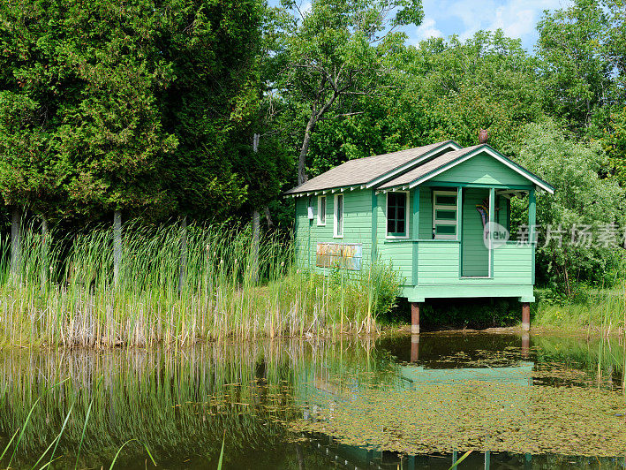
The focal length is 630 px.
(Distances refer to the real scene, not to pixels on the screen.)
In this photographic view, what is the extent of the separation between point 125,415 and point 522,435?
472cm

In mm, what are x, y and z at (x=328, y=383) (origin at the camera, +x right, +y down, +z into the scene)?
(228, 2250, 9474)

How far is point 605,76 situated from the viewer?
29286 mm

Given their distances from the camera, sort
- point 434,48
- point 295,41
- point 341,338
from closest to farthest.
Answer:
point 341,338
point 295,41
point 434,48

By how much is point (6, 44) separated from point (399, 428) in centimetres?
1392

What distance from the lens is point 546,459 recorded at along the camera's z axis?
20.6ft

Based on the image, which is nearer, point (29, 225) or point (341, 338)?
point (341, 338)

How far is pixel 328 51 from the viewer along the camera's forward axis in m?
24.3

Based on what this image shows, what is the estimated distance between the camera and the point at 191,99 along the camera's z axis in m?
18.9

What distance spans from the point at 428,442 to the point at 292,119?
20.9 m

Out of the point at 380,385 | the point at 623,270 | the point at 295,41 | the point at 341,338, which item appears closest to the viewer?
the point at 380,385

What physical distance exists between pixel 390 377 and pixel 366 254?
699 centimetres

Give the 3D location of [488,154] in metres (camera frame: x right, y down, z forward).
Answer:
(4.30, -1.98, 15.24)

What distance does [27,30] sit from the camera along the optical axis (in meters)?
15.9

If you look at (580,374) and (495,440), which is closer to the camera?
(495,440)

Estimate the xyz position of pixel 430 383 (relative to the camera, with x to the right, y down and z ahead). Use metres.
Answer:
(1.78, 2.26, 9.47)

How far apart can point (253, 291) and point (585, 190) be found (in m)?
9.82

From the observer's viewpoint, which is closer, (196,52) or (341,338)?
(341,338)

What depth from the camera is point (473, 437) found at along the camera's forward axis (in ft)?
22.5

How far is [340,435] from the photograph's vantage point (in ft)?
22.8

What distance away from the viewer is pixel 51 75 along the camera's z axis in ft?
52.3

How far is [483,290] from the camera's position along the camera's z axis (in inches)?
591

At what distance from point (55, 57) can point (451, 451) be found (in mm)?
14057
